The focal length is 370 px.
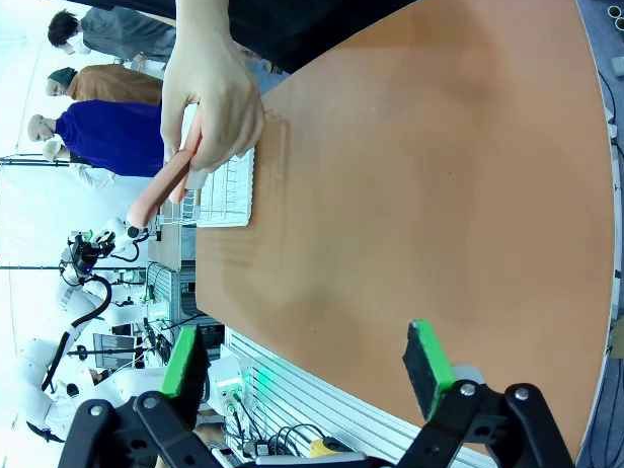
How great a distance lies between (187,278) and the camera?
6.705 ft

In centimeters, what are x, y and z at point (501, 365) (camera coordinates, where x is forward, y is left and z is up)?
(34.7, -20.9, -14.3)

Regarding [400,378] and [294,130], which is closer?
[400,378]

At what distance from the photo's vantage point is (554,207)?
31.4 cm

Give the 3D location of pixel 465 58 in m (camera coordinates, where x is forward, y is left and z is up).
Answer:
(0.403, -0.196, 0.226)

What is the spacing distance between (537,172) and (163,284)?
85.46 inches

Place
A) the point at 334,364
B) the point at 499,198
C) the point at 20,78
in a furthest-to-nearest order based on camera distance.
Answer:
the point at 20,78, the point at 334,364, the point at 499,198

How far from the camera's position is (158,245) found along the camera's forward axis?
246.0 cm

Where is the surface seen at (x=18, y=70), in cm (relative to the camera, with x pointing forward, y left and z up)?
(256.3, 295.4, 168.6)

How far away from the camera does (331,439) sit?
2.435ft

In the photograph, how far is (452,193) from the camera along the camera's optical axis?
42.3 cm

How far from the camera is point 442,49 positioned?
43.4cm

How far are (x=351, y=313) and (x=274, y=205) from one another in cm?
33.4

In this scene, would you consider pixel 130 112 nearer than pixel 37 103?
Yes

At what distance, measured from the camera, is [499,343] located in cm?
35.4

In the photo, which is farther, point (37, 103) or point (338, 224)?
point (37, 103)

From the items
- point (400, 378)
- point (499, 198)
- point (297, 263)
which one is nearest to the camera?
point (499, 198)

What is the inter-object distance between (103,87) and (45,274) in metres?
1.86

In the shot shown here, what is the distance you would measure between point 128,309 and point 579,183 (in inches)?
85.56

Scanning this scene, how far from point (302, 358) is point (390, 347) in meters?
0.24

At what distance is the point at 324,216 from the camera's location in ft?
2.09

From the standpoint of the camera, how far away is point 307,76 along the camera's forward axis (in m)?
0.72

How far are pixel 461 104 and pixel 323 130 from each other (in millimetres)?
297
